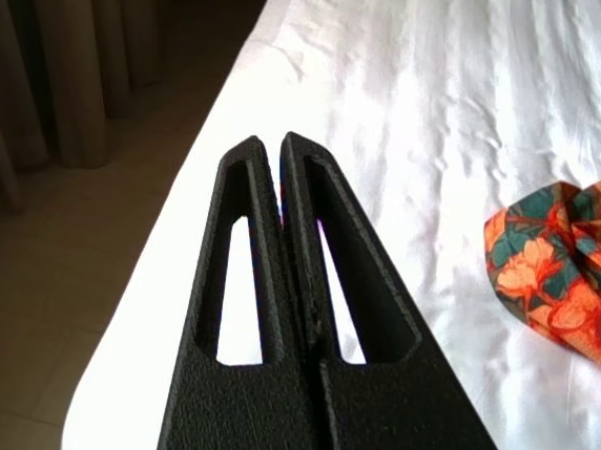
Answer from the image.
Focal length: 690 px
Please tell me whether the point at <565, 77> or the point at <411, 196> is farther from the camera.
It would be the point at <565, 77>.
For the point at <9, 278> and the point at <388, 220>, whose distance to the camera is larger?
The point at <9, 278> is farther.
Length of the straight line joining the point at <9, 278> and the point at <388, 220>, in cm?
Around 78.5cm, point to point.
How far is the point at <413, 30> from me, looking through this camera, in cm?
101.0cm.
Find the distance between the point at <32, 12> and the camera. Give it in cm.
It's about 130.9cm away.
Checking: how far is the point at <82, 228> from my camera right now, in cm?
134.5cm from the camera.
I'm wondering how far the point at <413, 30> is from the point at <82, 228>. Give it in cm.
It comes to 75.4cm.
